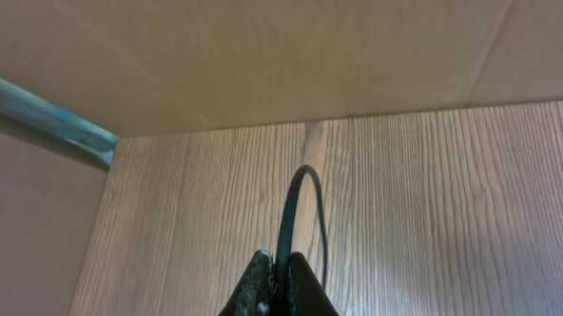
Q: The surface at x=200, y=19 to the surface at x=62, y=20, how far in cm? Number only.
A: 13.6
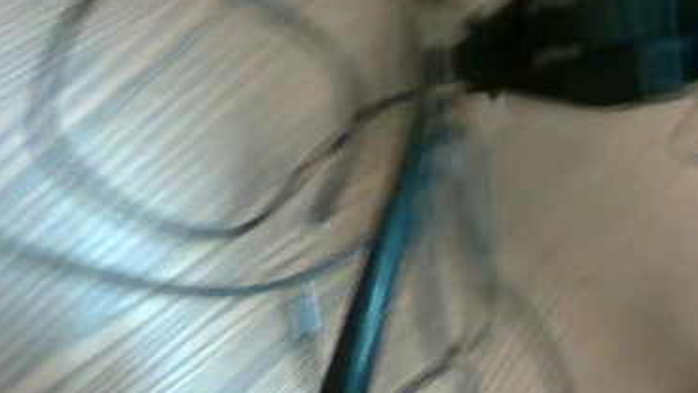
Q: The surface at x=36, y=101 to the surface at x=61, y=105, how far in cm? Number only.
A: 1.2
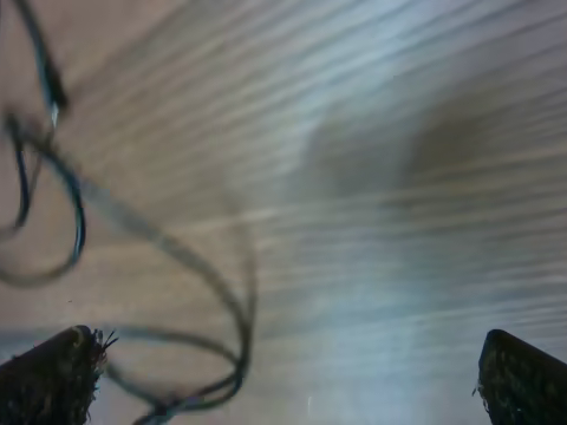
Q: The surface at x=96, y=210 to the surface at x=338, y=353, how far in cm? Number only.
A: 18.9
